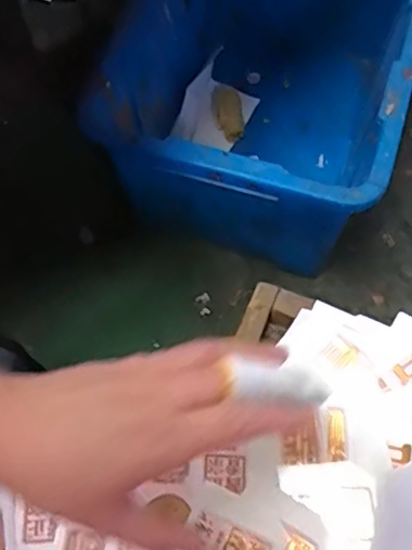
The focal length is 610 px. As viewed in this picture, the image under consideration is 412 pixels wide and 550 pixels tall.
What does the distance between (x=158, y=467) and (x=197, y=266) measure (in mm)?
745

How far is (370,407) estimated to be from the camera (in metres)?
0.49

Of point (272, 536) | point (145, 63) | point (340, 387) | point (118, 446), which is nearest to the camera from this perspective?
point (118, 446)

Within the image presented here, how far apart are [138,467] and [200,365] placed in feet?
0.20

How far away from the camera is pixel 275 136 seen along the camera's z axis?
1079 millimetres

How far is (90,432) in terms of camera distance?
0.30 m

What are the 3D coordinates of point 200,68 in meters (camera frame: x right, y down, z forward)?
(-0.010, -0.352, 1.026)

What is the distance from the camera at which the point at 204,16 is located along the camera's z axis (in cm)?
102.9

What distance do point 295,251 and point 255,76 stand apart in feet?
1.24

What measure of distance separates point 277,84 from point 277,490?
83.1 cm

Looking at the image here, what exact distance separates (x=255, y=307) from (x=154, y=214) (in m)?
0.44

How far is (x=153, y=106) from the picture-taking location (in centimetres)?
89.7

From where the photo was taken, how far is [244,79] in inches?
44.59

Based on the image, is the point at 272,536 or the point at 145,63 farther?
the point at 145,63

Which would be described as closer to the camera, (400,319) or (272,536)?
(272,536)

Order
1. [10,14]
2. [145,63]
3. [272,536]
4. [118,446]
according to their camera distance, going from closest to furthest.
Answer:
[118,446] < [272,536] < [145,63] < [10,14]

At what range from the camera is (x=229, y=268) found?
1027mm

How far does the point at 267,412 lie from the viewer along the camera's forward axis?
31.9 centimetres

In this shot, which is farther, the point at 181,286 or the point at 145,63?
the point at 181,286

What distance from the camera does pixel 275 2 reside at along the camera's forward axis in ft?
3.47

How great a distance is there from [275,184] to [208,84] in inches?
16.83

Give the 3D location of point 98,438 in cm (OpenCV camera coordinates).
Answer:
(-5.2, 7.8, 29.8)

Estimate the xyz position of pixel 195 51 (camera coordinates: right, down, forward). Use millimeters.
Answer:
(-17, -372, 998)
